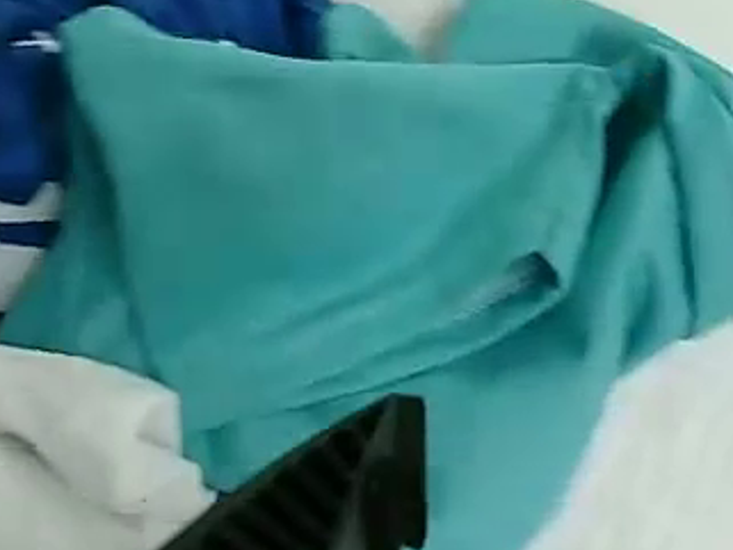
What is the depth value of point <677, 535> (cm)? 28.3 centimetres
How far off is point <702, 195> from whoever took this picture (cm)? 24.2 centimetres
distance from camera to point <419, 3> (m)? 0.318 metres
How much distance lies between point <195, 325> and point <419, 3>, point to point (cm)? 12.9 centimetres
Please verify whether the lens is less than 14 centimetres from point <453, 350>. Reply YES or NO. NO
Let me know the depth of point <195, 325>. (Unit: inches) 9.9 inches
